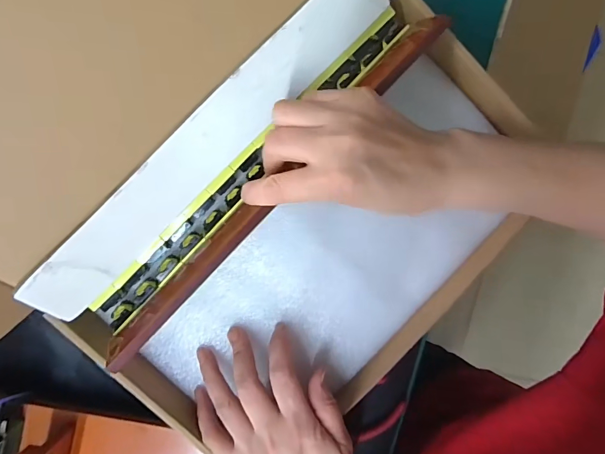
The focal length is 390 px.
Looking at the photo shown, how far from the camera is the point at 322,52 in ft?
0.918

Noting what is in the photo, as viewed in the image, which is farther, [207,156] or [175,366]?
[175,366]

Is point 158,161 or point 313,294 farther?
point 313,294

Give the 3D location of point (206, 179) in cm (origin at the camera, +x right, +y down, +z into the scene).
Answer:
(-6.8, -3.4, 28.7)

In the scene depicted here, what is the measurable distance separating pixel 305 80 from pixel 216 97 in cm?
6.5

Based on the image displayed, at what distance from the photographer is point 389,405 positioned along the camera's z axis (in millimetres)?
334

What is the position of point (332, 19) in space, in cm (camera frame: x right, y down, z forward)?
(2.1, -14.4, 27.2)

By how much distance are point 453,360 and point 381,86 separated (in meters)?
0.427

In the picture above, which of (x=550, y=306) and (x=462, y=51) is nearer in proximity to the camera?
(x=462, y=51)

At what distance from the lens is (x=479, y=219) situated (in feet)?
0.996

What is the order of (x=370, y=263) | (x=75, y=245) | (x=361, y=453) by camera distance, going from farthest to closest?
(x=361, y=453) > (x=370, y=263) > (x=75, y=245)

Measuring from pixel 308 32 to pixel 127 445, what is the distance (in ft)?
1.219

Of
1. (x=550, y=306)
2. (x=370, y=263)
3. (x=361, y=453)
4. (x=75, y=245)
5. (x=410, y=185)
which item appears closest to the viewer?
(x=410, y=185)

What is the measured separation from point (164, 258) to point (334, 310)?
0.460 ft

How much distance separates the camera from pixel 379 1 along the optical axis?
282 mm

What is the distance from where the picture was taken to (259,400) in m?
0.275

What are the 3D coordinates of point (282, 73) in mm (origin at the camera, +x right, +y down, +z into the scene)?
(-13, -107, 275)

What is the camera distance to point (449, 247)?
1.009ft

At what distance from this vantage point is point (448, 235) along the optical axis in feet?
1.002

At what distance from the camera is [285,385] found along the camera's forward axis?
275mm

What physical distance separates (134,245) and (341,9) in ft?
0.721

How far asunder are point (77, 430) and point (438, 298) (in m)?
0.301

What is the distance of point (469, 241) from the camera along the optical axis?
309 mm
